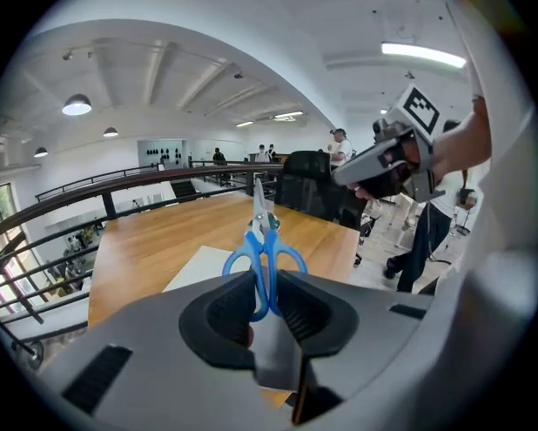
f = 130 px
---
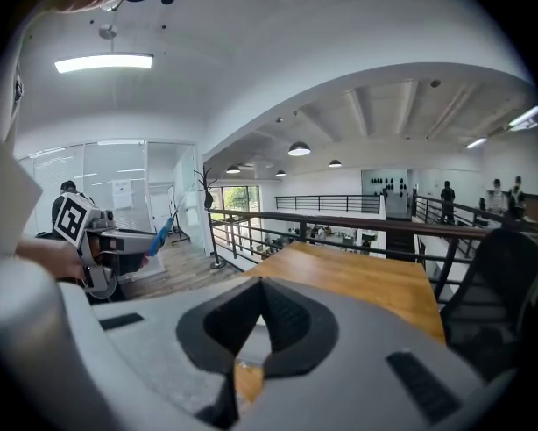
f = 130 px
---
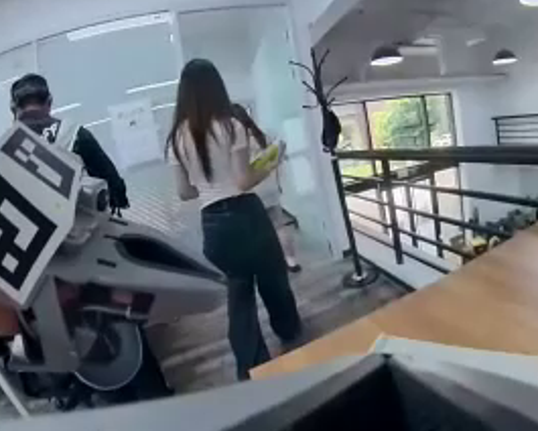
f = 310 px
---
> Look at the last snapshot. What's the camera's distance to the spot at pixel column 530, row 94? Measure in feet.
15.7
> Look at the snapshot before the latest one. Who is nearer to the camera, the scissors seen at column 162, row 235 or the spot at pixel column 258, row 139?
scissors seen at column 162, row 235
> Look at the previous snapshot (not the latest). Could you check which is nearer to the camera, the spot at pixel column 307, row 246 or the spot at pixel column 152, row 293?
spot at pixel column 307, row 246
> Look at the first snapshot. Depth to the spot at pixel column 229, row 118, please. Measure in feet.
18.7
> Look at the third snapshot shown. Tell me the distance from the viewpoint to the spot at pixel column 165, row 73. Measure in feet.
7.8
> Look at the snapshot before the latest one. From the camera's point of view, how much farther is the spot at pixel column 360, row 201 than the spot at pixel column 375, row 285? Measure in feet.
16.8
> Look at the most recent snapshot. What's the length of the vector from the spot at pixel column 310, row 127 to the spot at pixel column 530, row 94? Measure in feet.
19.7
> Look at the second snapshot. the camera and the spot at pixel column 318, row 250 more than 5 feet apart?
No
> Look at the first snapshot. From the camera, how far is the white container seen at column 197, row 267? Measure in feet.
0.9
